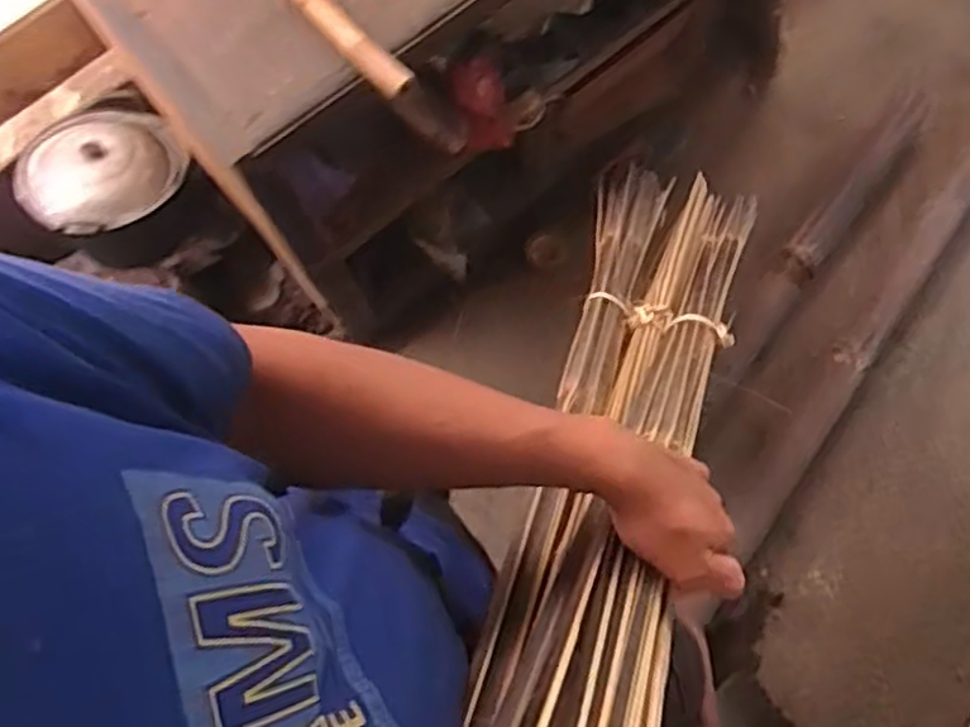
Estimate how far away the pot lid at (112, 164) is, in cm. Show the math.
Edges: (13, 171), (187, 171)
Physical size ~ 29.7 cm
Apparent size = 187 - 13 = 174 px
Focal length ~ 820 px
Depth = focal length * physical size / apparent size = 820 * 29.7 / 174 = 140.0 cm
